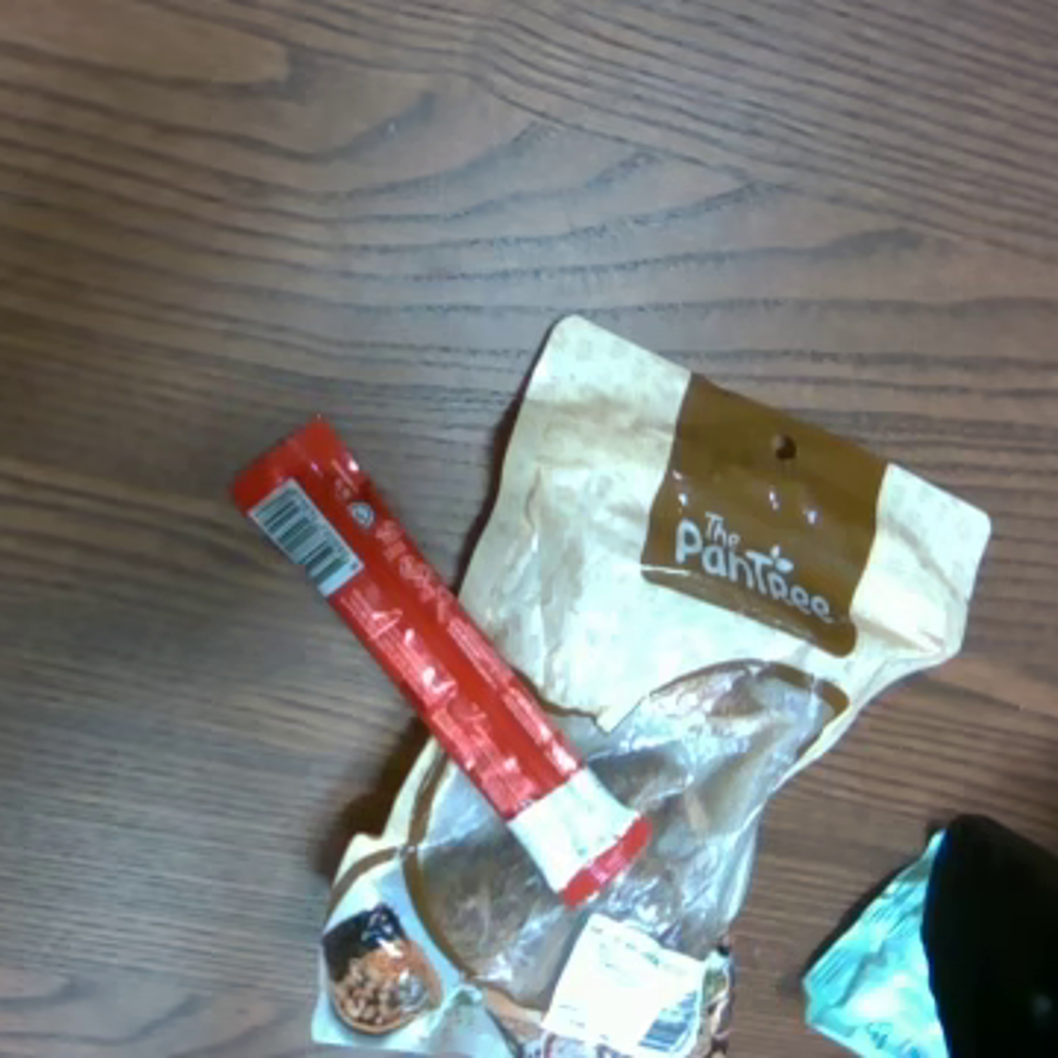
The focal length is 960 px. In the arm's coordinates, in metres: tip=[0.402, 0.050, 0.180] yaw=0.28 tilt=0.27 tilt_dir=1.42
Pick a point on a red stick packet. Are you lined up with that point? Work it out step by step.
Red stick packet: at (304, 495)
Where the gripper would land: (328, 518)
Gap right in the picture ≈ -0.006 m
Gap up in the picture ≈ 0.007 m
Picture right, in the arm's axes = (cos(yaw), sin(yaw)) = (cos(0.28), sin(0.28)) = (0.961, 0.276)
Picture up, in the arm's axes = (-sin(yaw), cos(yaw)) = (-0.276, 0.961)
Move = gap right * picture right + gap up * picture up = -0.006 * (0.961, 0.276) + 0.007 * (-0.276, 0.961) = (-0.008, 0.005) m
Target = tip + move = (0.402, 0.050) + (-0.008, 0.005) = (0.394, 0.055) m
Length of the move = sqrt((-0.008)^2 + 0.005^2) = 0.009 m
Lined up (within 0.02 m)? 0.009 < 0.02, so yes
